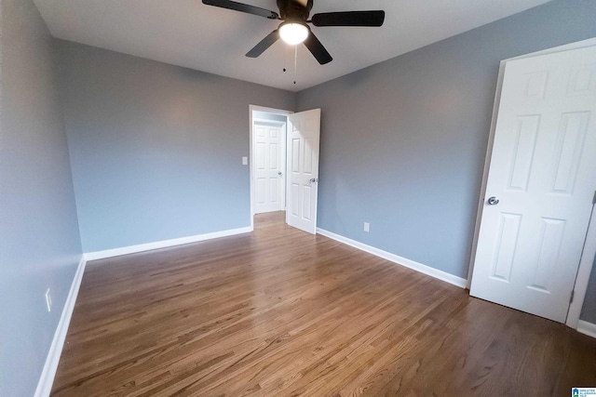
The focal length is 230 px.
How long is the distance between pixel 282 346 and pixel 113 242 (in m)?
2.70

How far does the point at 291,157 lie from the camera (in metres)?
4.32

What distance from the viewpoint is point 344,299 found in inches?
83.3

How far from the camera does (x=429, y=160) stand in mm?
2518

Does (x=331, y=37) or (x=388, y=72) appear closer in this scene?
(x=331, y=37)

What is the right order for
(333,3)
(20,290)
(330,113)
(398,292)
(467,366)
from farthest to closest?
1. (330,113)
2. (398,292)
3. (333,3)
4. (467,366)
5. (20,290)

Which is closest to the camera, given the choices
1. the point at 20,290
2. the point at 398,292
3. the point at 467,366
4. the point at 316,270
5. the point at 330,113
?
the point at 20,290

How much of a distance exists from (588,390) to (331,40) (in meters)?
3.22

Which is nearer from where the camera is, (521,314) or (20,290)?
(20,290)

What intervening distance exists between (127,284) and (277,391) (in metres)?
1.96

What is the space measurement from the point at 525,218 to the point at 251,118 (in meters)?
3.63

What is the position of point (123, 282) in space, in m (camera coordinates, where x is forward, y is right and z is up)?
(2.34, -1.82, -0.87)

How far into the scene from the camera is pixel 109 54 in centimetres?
266

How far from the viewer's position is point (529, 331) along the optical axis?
5.72 feet

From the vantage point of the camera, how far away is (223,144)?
3.58m

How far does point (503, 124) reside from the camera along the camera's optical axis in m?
1.95

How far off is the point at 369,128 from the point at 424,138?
29.8 inches

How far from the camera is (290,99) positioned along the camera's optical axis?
4.21 metres

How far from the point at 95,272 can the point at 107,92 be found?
211 cm

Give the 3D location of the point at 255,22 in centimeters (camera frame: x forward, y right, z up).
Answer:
(206, -39, 161)

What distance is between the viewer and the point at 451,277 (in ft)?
7.98

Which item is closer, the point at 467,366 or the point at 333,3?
the point at 467,366

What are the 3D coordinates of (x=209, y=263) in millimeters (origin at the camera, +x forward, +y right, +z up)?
(2777, -1096, -804)
